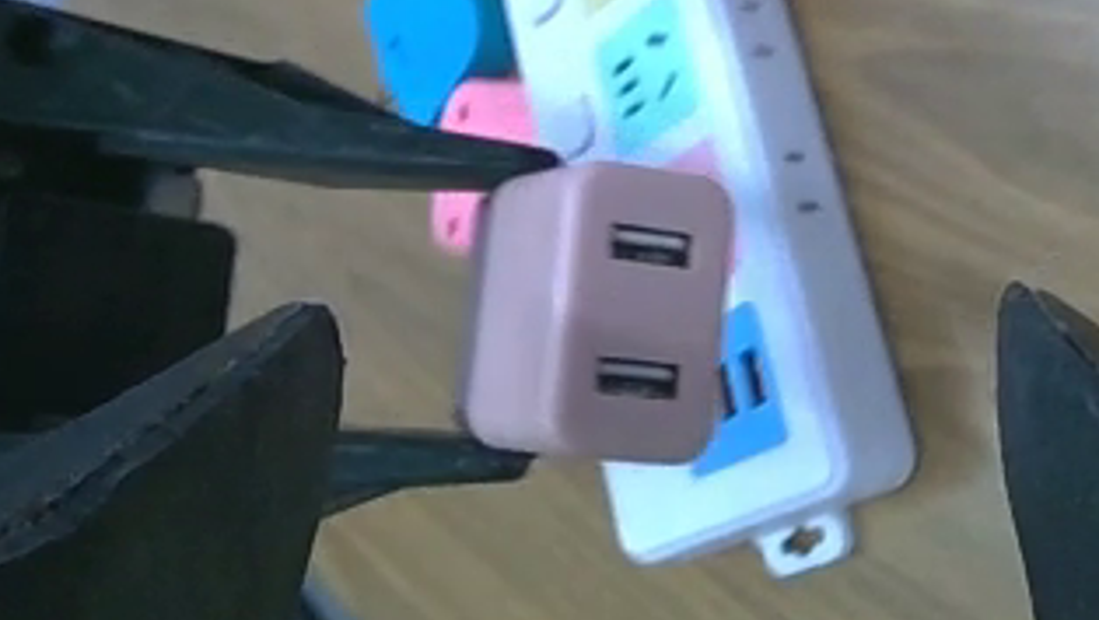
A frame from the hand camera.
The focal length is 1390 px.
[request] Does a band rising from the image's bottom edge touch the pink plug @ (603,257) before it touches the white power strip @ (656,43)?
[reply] Yes.
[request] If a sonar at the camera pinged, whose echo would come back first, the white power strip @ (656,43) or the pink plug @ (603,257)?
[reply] The pink plug.
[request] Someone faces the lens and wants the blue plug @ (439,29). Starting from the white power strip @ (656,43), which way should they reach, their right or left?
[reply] Right.
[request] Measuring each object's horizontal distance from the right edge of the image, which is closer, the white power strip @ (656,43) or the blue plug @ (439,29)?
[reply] The white power strip.
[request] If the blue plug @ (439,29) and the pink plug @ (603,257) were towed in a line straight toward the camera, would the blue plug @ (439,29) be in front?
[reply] No.
